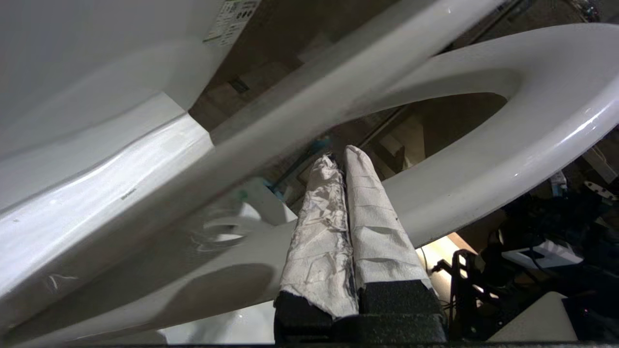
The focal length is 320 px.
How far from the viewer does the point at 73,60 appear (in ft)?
0.926

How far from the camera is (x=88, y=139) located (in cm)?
39.4

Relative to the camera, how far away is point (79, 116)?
0.349m

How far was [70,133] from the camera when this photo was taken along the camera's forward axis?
356 millimetres

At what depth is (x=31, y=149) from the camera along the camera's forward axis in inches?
12.58

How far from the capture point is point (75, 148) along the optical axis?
380 mm

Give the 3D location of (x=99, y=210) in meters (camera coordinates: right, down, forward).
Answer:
(-0.253, 0.035, 0.382)

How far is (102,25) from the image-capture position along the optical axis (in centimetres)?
28.0

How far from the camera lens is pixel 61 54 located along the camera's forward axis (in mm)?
267

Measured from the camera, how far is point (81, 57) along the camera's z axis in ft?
0.944
